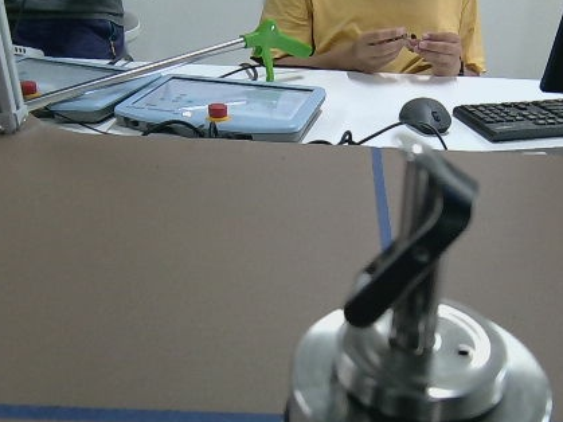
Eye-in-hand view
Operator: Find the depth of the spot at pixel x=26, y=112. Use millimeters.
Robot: 674mm
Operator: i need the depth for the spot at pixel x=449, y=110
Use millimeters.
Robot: 1095mm
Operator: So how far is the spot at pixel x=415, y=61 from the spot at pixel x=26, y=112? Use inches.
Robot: 34.1in
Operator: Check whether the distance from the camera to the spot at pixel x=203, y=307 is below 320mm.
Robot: No
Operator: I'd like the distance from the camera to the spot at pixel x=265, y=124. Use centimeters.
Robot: 93.6cm
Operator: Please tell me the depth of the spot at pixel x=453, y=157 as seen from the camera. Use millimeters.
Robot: 651mm
